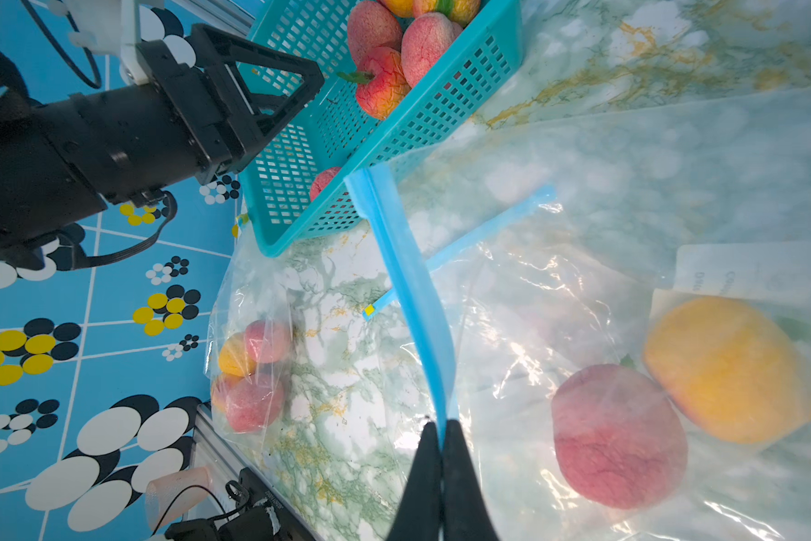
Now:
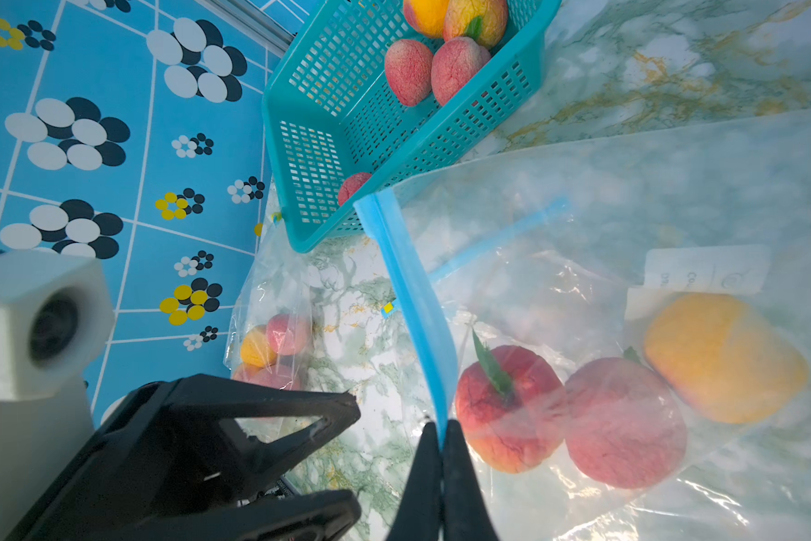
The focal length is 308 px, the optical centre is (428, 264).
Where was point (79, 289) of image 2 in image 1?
moved
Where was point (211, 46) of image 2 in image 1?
[170, 36]
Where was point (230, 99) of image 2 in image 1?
hidden
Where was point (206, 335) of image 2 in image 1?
[187, 344]
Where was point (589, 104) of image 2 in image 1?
[572, 82]
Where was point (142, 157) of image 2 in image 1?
hidden
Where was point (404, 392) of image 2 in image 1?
[389, 398]
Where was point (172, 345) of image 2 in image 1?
[150, 357]
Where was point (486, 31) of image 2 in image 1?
[458, 5]
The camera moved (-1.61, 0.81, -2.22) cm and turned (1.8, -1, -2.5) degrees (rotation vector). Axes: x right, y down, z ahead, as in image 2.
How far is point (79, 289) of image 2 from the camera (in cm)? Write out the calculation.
Same point in image 1: it moved, so can't triangulate
Depth ≈ 10.6 cm
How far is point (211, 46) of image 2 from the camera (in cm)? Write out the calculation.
Same point in image 1: (170, 36)
Lens distortion: small, but non-square pixels can throw off triangulation
Depth ≈ 55.7 cm
